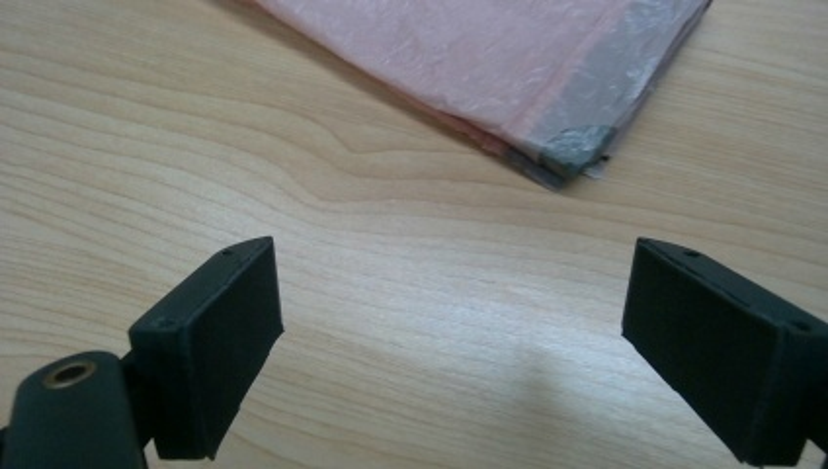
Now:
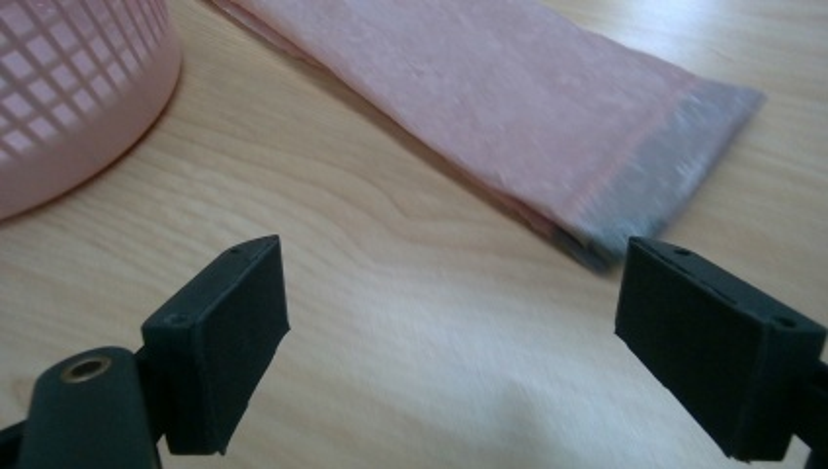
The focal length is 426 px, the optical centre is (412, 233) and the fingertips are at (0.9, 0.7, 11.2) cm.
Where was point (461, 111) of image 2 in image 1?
[401, 33]
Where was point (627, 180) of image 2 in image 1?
[577, 89]
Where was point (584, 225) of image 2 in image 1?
[535, 140]
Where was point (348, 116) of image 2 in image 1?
[282, 52]
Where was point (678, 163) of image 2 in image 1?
[628, 67]
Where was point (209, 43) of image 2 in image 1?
out of view
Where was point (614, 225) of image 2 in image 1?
[564, 137]
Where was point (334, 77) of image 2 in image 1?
[263, 11]
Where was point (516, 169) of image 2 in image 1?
[462, 88]
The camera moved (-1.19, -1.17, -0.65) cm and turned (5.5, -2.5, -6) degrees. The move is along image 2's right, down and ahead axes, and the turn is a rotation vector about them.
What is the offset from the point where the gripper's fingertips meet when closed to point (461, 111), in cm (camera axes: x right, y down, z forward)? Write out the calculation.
Match in image 1: (401, 33)
Lens distortion: small
Without the rotation = (401, 33) rotated by (-5.5, 2.5, 6) degrees = (438, 82)
Shift in y = 82 - 111 = -29 px
Pixels from centre = 82 - 233 = -151 px
Depth = (focal length × move down - pixels from centre × move ahead) / shift = (426 × (-1.17) - (-151) × (-0.65)) / (-29) = (-498.42 - 98.15) / (-29) = -596.57 / (-29) = 20.6 cm
Right of the camera = (x - centre x) × depth / focal length = (461 - 412) × 20.6 / 426 = 2.4 cm
Down from the camera = (y - centre y) × depth / focal length = (111 - 233) × 20.6 / 426 = -5.9 cm
From the fingertips = (right, down, depth) - fingertips = (2.4, -5.9, 20.6) - (0.9, 0.7, 11.2) = (1.5, -6.6, 9.4) cm
Is that point where the fingertips would close? no
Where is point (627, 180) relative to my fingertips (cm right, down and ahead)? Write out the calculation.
Match in image 1: (577, 89)
Lens distortion: small
Without the rotation = (577, 89) rotated by (-5.5, 2.5, 6) degrees = (606, 150)
Shift in y = 150 - 180 = -30 px
Pixels from centre = 150 - 233 = -83 px
Depth = (focal length × move down - pixels from centre × move ahead) / shift = (426 × (-1.17) - (-83) × (-0.65)) / (-30) = (-498.42 - 53.95) / (-30) = -552.37 / (-30) = 18.4 cm
Right of the camera = (x - centre x) × depth / focal length = (627 - 412) × 18.4 / 426 = 9.3 cm
Down from the camera = (y - centre y) × depth / focal length = (180 - 233) × 18.4 / 426 = -2.3 cm
From the fingertips = (right, down, depth) - fingertips = (9.3, -2.3, 18.4) - (0.9, 0.7, 11.2) = (8.4, -3.0, 7.2) cm
Is that point where the fingertips would close? no
